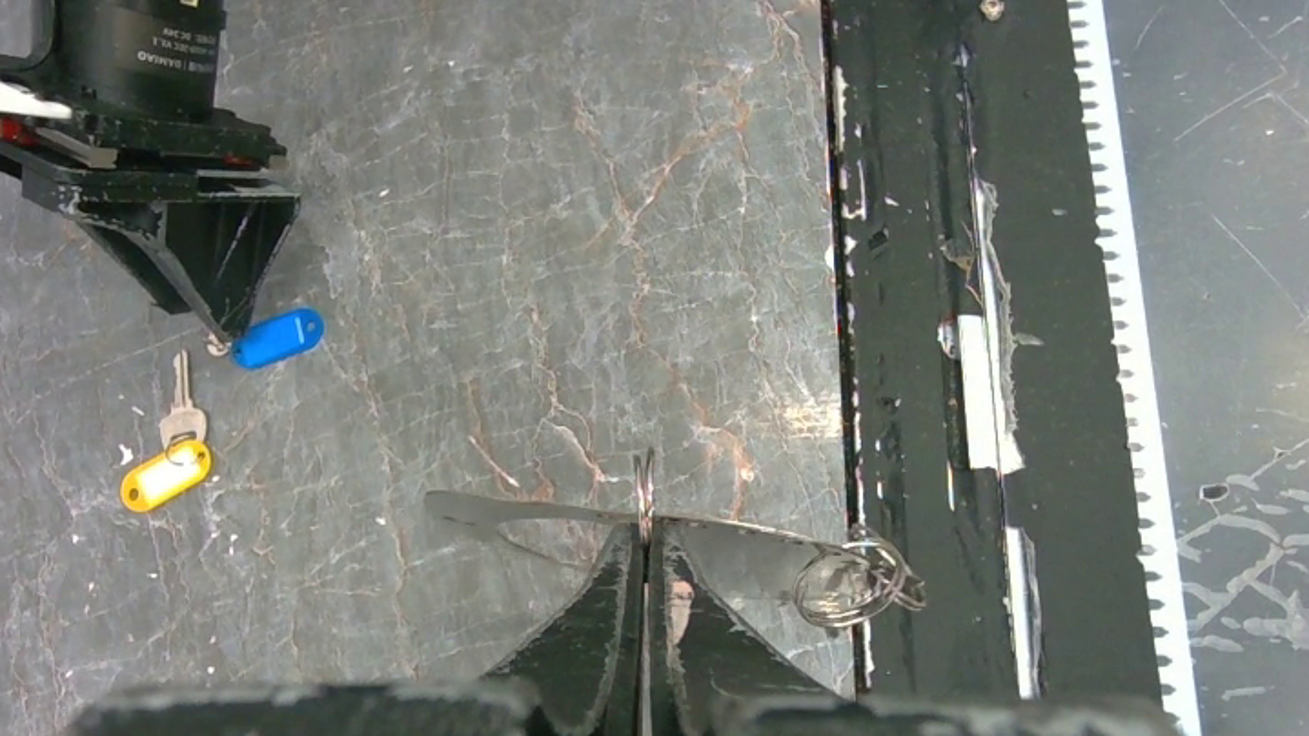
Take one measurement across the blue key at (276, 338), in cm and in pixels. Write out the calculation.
Physical size: about 4.9 cm
Edge pixels: (231, 355), (323, 322)
Size in pixels = sqrt((323 - 231)^2 + (355 - 322)^2) = 98 px
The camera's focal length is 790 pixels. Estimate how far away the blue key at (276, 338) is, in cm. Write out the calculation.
Depth = focal length * physical size / size in pixels = 790 * 4.9 / 98 = 39.5 cm
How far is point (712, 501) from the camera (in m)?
0.348
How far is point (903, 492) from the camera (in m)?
0.338
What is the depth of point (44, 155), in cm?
25.6
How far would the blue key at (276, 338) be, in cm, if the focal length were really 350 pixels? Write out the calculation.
Depth = focal length * physical size / size in pixels = 350 * 4.9 / 98 = 17.5 cm
